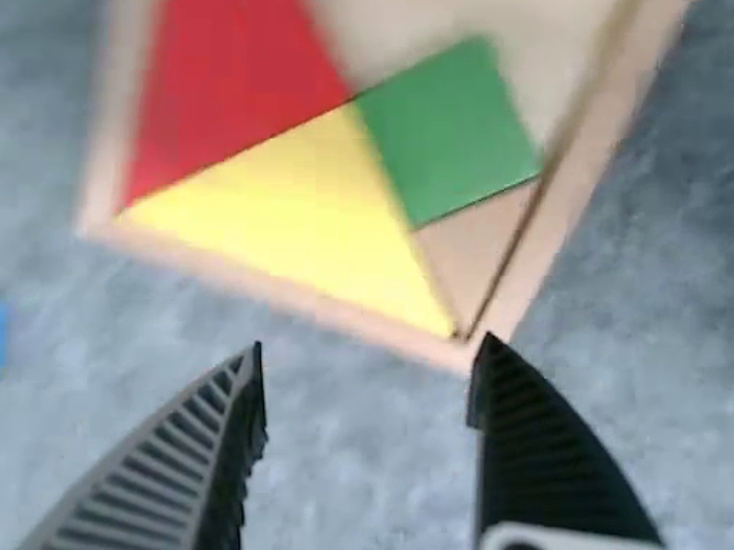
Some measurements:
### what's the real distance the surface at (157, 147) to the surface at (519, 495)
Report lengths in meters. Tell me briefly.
The estimated distance from the surface at (519, 495) to the surface at (157, 147) is 0.120m.

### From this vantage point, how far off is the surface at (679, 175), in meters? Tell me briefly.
The surface at (679, 175) is at a depth of 0.168m.

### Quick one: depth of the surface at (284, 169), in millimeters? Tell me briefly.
From the viewpoint of this photo, the surface at (284, 169) is 159mm away.

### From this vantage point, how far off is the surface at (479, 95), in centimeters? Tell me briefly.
Along the camera's viewing axis, the surface at (479, 95) is 15.2cm out.

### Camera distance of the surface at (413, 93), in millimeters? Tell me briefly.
The z-distance from the camera to the surface at (413, 93) is 152mm.

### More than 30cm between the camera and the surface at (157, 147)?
no

